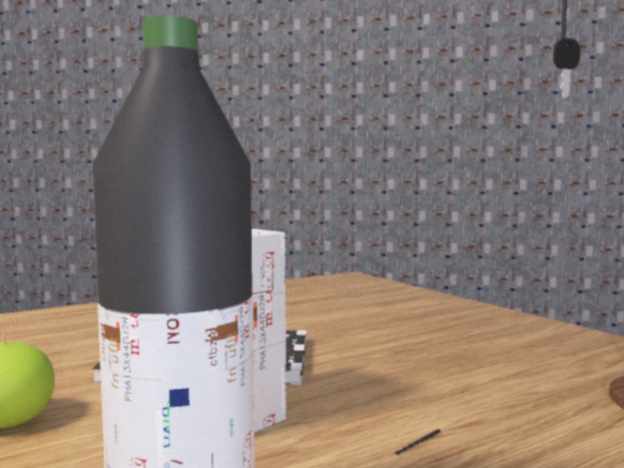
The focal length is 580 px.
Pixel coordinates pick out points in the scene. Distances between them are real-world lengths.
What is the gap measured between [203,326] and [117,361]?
50 mm

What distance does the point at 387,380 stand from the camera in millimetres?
633

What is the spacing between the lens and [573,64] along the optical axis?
47.8 centimetres

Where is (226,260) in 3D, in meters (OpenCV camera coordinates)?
(-0.046, 0.014, 0.311)

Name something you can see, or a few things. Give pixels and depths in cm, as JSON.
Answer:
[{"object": "bottle", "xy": [175, 278], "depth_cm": 29.7}, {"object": "key", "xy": [566, 61], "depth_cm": 47.6}]

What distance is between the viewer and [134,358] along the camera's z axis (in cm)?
30.2

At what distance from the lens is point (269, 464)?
0.454 metres

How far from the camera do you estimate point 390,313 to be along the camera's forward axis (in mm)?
929

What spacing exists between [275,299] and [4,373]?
236mm

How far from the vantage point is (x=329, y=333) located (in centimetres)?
81.4

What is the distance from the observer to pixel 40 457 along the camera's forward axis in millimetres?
463

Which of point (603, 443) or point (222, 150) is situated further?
point (603, 443)

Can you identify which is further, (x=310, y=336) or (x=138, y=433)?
(x=310, y=336)

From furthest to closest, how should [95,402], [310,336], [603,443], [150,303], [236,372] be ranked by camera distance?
[310,336] → [95,402] → [603,443] → [236,372] → [150,303]

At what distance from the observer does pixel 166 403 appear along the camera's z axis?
0.995ft

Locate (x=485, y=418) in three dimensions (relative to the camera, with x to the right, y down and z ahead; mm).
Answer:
(160, 171, 538)

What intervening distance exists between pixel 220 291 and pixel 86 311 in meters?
0.714

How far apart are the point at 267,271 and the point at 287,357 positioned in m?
0.193
